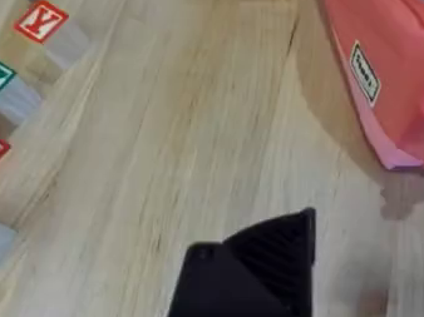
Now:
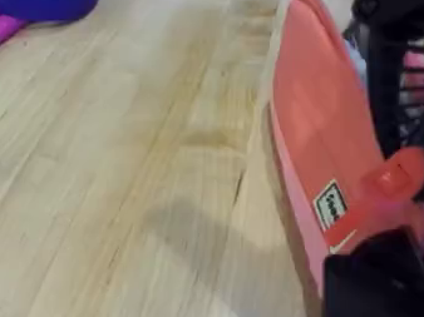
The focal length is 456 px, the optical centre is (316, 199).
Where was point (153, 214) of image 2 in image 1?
[220, 65]
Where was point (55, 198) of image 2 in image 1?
[143, 54]
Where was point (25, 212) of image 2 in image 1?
[122, 66]
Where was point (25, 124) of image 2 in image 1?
out of view
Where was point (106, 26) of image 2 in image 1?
out of view
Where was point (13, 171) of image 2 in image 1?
[108, 31]
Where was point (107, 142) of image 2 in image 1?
[178, 1]
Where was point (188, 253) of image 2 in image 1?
[250, 98]
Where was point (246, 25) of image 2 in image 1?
out of view
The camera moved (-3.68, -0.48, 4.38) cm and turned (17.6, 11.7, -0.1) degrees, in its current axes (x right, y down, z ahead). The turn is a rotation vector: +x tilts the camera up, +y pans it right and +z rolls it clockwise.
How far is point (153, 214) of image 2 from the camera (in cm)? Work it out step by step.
Match in image 1: (220, 65)
Lens distortion: small
Without the rotation = (220, 65) rotated by (-17.6, -11.7, 0.1) degrees = (123, 205)
Disparity in x = 123 - 153 = -30 px
Pixels from centre = 123 - 316 = -193 px
Depth = (focal length * move right - pixels from centre * move ahead) / disparity = (456 * (-3.68) - (-193) * 4.38) / (-30) = (-1678.08 - (-845.34)) / (-30) = -832.74 / (-30) = 27.8 cm
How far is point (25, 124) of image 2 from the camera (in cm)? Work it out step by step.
Match in image 1: out of view, so can't triangulate
Depth by eye: about 31.5 cm
